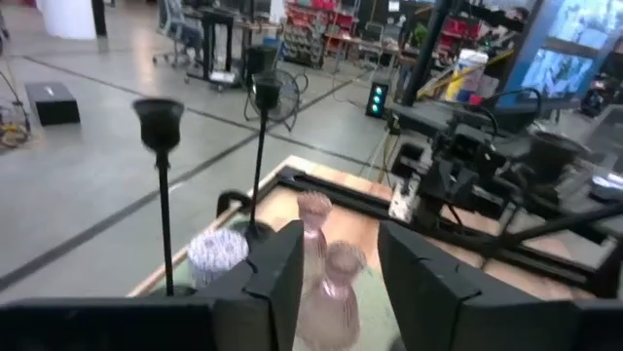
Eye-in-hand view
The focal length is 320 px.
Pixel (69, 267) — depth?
144.1cm

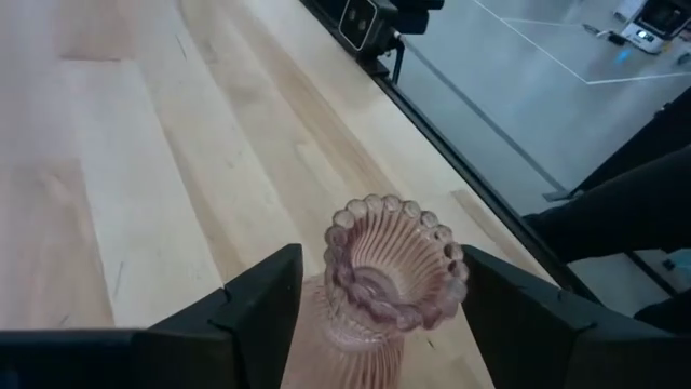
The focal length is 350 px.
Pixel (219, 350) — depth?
5.4cm

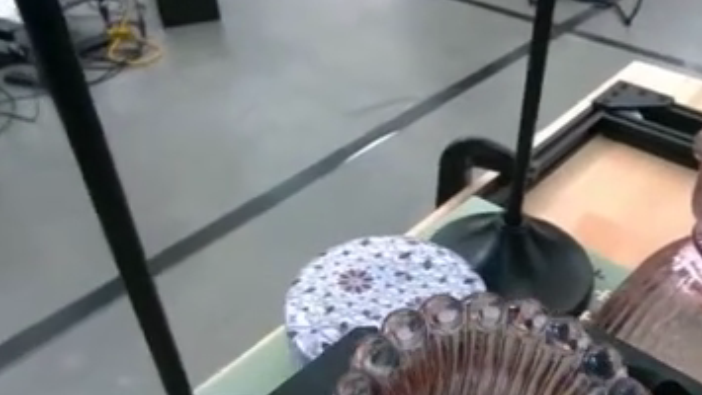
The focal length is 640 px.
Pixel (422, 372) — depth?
8.1cm

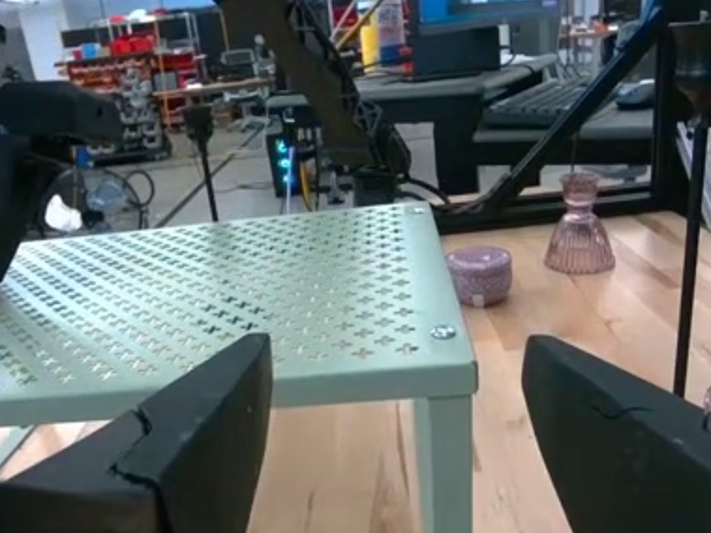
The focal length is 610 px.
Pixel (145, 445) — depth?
6.6cm

